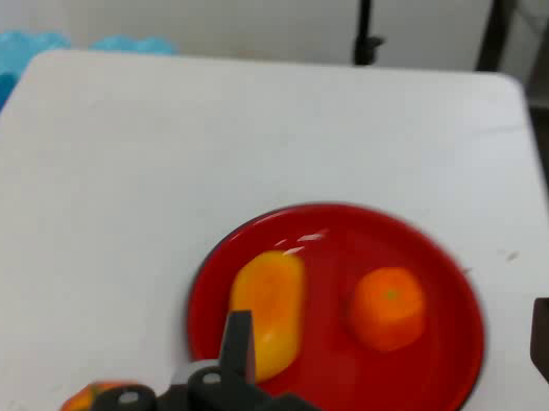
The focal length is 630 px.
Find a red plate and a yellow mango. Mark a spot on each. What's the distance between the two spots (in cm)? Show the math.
Red plate: at (445, 365), depth ~ 51.8 cm
Yellow mango: at (268, 314), depth ~ 49.5 cm
Offset across the image ~ 15.0 cm
Depth offset = 51.8 - 49.5 = 2.3 cm
Distance = sqrt(offset across the image**2 + depth offset**2) = sqrt(15.0**2 + 2.3**2) = 15.2 cm
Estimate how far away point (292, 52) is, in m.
1.316
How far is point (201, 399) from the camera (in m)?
0.129
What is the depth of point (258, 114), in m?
0.729
